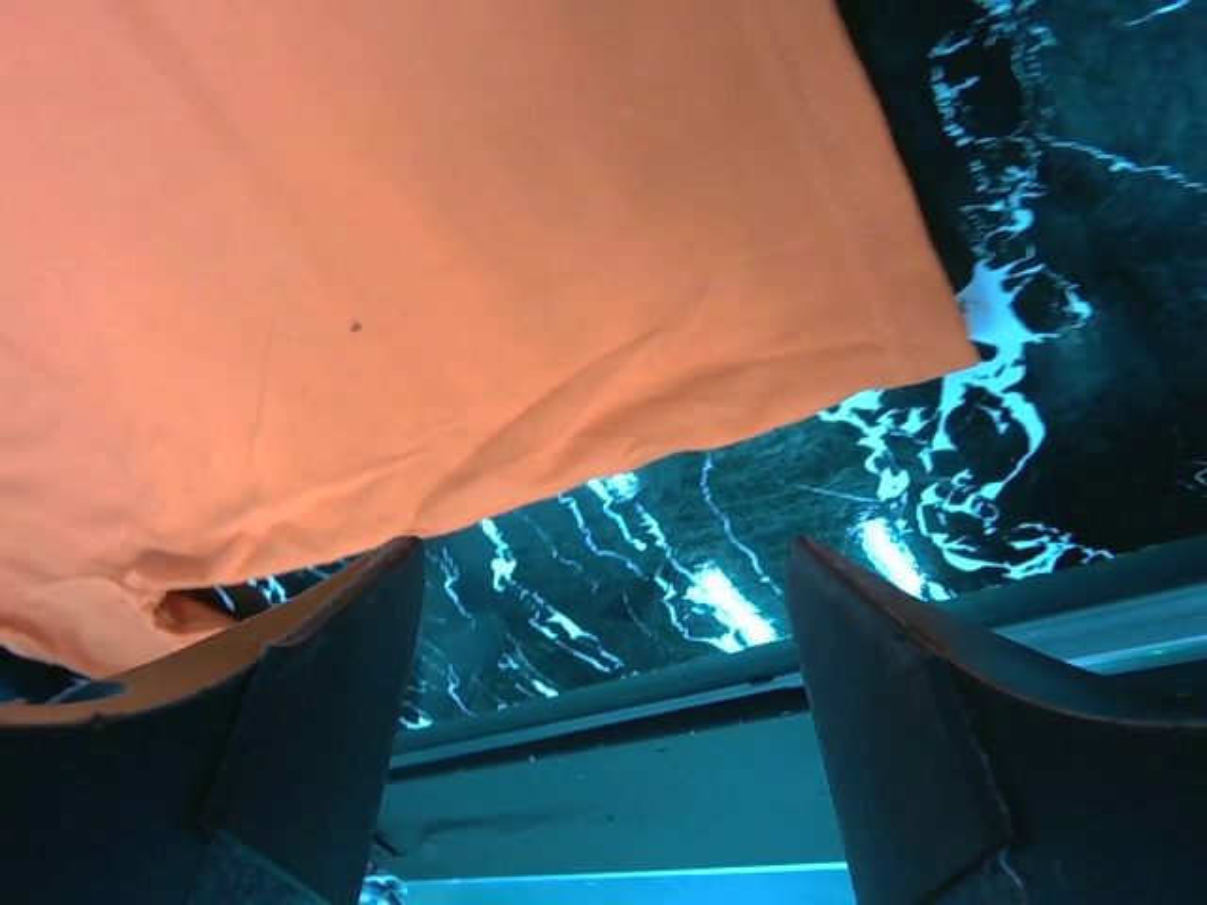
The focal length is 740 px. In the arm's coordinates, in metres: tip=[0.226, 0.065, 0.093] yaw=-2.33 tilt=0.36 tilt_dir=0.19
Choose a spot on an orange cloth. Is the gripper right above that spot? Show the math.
Orange cloth: pixel (366, 272)
Spot straight below the gripper: (690, 355)
Gap right in the picture ≈ -0.101 m
Gap up in the picture ≈ 0.015 m
Picture right, in the arm's axes = (cos(yaw), sin(yaw)) = (cos(-2.33), sin(-2.33)) = (-0.688, -0.725)
Picture up, in the arm's axes = (-sin(yaw), cos(yaw)) = (0.725, -0.688)
Move = gap right × picture right + gap up × picture up = -0.101 × (-0.688, -0.725) + 0.015 × (0.725, -0.688) = (0.080, 0.063) m
Target = tip + move = (0.226, 0.065) + (0.080, 0.063) = (0.306, 0.128) m
Distance to move = √(0.080² + 0.063²) = 0.102 m
Lined up (within 0.02 m)? 0.102 ≥ 0.02, so no
